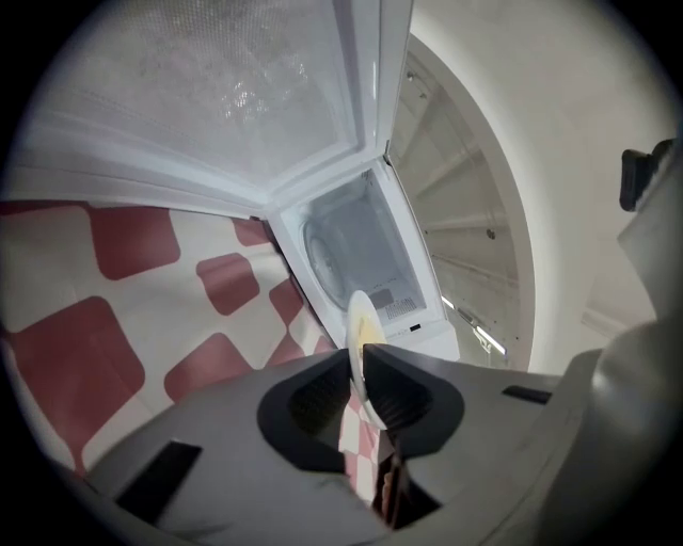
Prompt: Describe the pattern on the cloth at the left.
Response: It has a red and white checkered pattern with rounded red squares.

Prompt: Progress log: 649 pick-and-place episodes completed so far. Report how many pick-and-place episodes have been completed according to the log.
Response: The log says 649 pick-and-place episodes have been completed.

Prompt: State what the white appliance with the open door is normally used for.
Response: heating food

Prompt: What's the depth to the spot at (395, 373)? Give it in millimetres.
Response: about 72 mm

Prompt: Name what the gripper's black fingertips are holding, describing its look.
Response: a thin, pale disc-like object with a yellowish area

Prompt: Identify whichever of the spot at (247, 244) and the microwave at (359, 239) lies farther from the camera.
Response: the microwave at (359, 239)

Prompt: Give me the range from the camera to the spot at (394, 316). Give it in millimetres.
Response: about 322 mm

